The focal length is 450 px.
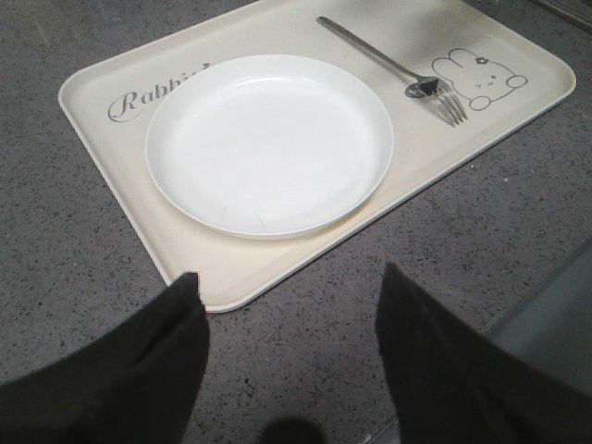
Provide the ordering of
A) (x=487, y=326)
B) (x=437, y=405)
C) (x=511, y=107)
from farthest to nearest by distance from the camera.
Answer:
(x=511, y=107)
(x=487, y=326)
(x=437, y=405)

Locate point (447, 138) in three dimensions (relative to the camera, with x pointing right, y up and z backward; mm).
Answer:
(119, 50, -360)

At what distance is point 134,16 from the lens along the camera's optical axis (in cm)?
46.9

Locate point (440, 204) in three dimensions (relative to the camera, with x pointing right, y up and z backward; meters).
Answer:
(0.103, -0.002, -0.324)

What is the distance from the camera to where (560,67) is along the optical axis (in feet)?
1.30

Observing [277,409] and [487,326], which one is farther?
[487,326]

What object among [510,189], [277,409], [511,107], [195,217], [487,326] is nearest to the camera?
[277,409]

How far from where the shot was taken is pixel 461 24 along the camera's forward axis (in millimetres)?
445

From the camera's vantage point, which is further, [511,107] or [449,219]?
[511,107]

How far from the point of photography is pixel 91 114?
38.1 centimetres

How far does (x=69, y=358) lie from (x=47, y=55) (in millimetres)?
441

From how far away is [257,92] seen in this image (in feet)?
1.28

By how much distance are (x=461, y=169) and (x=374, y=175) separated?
0.232 ft

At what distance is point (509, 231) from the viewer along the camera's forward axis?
31.0 centimetres

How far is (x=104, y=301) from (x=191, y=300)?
208 millimetres

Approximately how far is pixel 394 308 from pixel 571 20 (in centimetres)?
46.4

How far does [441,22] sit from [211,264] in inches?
12.96

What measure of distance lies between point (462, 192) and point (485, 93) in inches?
4.36

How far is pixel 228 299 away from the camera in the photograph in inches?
11.12

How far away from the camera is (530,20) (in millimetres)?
448

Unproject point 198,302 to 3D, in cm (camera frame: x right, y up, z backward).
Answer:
(-2.3, -2.4, -10.8)

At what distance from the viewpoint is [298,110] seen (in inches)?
14.82

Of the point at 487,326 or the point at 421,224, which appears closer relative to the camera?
the point at 487,326
